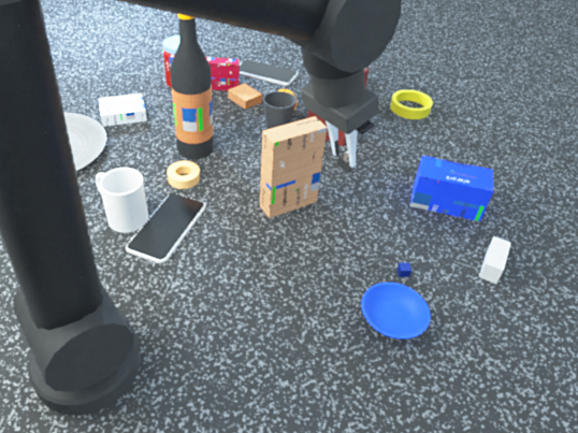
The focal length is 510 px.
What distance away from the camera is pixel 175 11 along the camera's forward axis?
1.456 ft

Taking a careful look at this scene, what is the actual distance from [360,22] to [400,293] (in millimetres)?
424

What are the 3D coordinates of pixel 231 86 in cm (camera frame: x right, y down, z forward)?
(-14.0, -31.7, 122.6)

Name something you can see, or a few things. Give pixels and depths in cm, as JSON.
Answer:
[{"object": "box", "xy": [123, 110], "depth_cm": 109.4}, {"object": "bowl", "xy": [395, 311], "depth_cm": 78.9}]

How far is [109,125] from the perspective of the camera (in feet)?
3.596

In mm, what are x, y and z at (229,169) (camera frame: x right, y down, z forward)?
(-120, -95, 1015)

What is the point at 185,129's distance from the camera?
98.1cm

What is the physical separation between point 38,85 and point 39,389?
413 millimetres

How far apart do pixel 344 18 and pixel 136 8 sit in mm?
1266

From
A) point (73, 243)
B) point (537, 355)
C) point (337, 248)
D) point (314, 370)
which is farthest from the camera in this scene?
point (337, 248)

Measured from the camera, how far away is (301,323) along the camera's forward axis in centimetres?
76.4

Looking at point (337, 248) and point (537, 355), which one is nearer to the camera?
point (537, 355)

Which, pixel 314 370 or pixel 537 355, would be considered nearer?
pixel 314 370

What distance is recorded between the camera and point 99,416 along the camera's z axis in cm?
64.0

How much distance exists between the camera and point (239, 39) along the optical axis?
4.756 feet

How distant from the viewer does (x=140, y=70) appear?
128.5 cm

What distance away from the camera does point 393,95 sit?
1.219 m

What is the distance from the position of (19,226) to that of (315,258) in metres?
0.503
